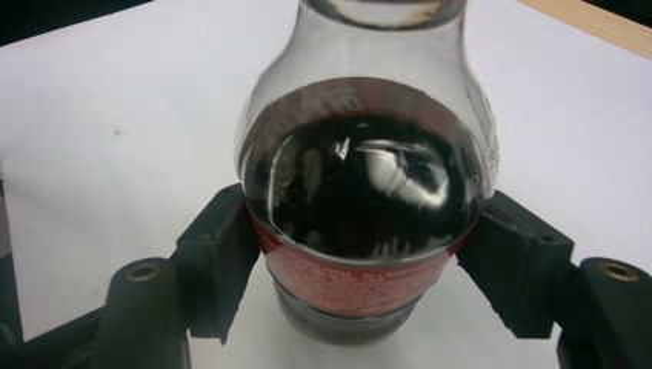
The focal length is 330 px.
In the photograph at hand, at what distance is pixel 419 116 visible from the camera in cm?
7.3

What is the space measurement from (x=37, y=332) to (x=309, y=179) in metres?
0.20

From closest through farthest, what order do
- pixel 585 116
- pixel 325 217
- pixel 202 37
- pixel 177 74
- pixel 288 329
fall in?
pixel 325 217
pixel 288 329
pixel 585 116
pixel 177 74
pixel 202 37

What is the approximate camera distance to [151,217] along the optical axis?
0.702ft

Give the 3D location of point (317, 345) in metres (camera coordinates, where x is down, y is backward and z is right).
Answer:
(0.080, -0.167, -0.004)

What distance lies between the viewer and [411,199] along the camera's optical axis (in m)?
0.07

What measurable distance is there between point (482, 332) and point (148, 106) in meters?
0.29

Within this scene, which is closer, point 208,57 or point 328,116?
point 328,116

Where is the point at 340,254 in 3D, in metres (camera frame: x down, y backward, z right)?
(0.014, -0.069, 0.003)

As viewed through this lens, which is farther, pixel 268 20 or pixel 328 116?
pixel 268 20

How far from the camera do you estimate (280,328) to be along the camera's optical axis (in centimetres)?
17.2

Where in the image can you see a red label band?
(346, 280)

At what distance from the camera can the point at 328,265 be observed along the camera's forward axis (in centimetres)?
7.1

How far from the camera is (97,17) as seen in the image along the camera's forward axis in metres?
0.37

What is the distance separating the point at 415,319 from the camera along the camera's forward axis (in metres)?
0.17

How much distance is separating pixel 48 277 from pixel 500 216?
23.7 centimetres

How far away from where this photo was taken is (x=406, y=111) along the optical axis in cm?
7.2

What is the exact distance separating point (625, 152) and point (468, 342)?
17.8 cm
